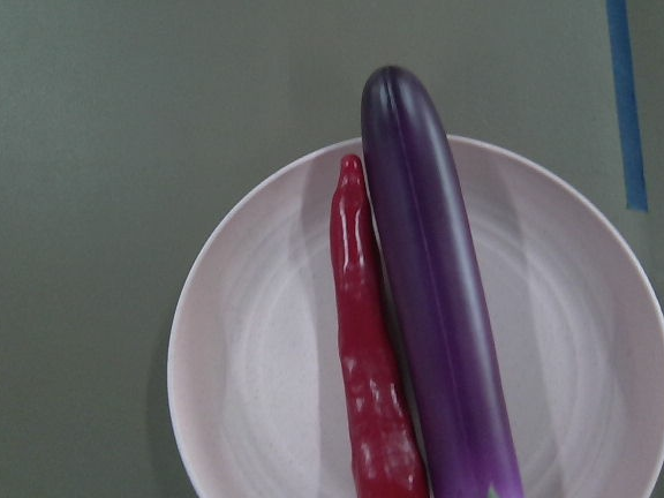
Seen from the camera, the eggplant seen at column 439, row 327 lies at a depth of 0.22 m.
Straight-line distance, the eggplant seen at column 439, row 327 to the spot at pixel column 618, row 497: 0.11 m.
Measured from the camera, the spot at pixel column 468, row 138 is 0.26 m away.
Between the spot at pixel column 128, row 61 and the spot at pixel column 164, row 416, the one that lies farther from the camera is the spot at pixel column 128, row 61.
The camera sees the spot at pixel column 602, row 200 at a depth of 0.27 m.
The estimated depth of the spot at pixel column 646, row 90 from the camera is 0.28 m.
